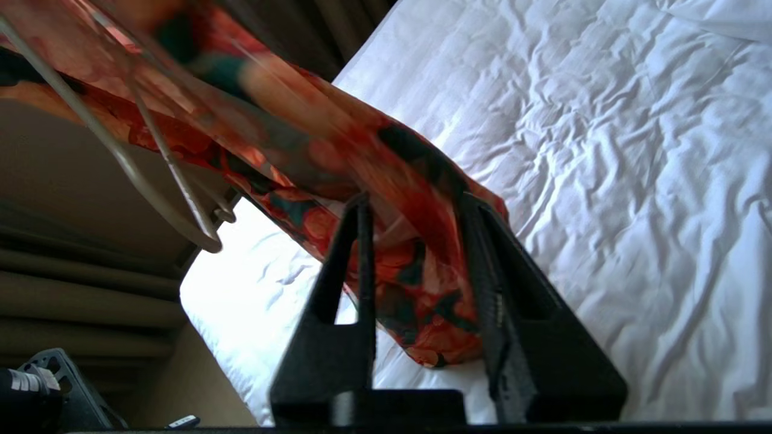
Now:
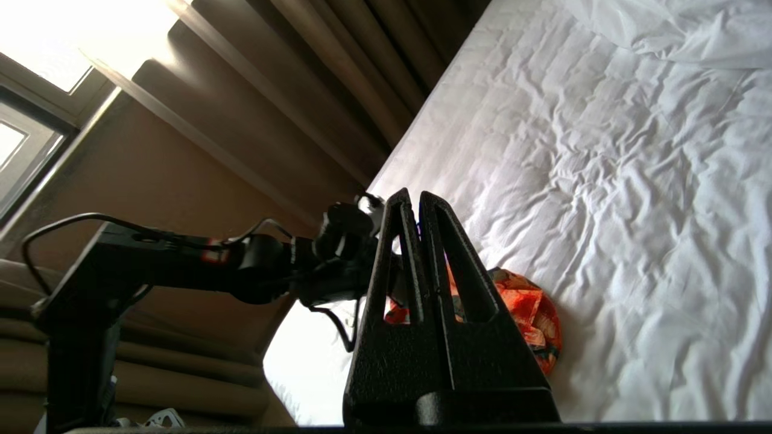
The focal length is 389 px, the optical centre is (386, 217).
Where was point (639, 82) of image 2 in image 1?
[631, 33]
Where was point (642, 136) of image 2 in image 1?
[621, 98]
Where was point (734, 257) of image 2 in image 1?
[683, 244]
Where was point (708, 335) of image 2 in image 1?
[642, 319]
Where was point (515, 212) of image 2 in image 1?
[474, 162]
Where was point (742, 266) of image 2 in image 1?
[688, 255]
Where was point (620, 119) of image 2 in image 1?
[603, 73]
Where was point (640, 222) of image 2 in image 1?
[601, 194]
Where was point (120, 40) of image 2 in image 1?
out of view
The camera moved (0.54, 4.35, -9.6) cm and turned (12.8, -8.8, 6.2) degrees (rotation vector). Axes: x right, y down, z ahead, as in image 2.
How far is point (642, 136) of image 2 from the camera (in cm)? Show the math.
Same point in image 1: (621, 98)
Lens distortion: small
Without the rotation = (621, 98) rotated by (-12.8, 8.8, -6.2) degrees = (685, 152)
Shift in x = 685 − 642 = 43 px
Pixels from centre = 685 − 386 = 299 px
Depth = (focal length × move right − pixels from centre × move ahead) ÷ shift = (389 × 0.54 − 299 × (-9.6)) ÷ 43 = (210.06 − (-2870.4)) ÷ 43 = 3080.46 ÷ 43 = 71.6 cm
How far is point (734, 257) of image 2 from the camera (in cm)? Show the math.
Same point in image 1: (683, 244)
Lens distortion: small
Without the rotation = (683, 244) rotated by (-12.8, 8.8, -6.2) degrees = (811, 302)
Shift in x = 811 − 734 = 77 px
Pixels from centre = 811 − 386 = 425 px
Depth = (focal length × move right − pixels from centre × move ahead) ÷ shift = (389 × 0.54 − 425 × (-9.6)) ÷ 77 = (210.06 − (-4080)) ÷ 77 = 4290.06 ÷ 77 = 55.7 cm
